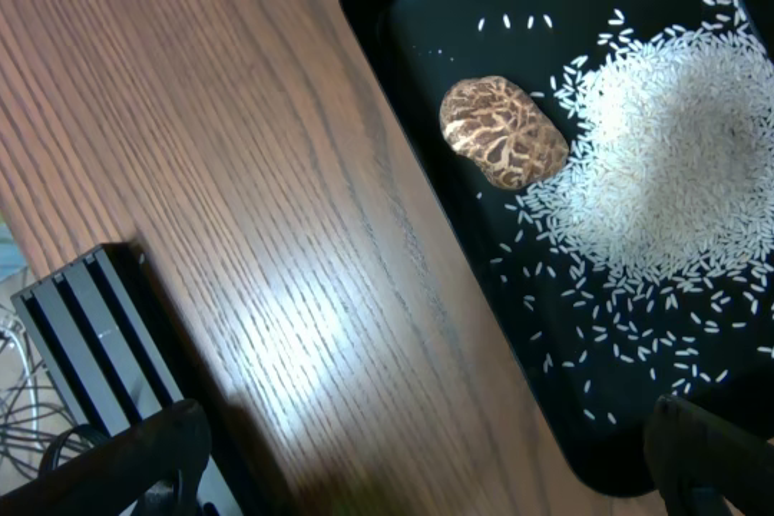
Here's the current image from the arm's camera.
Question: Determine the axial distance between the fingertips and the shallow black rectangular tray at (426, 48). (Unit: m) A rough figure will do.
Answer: Still 0.19 metres.

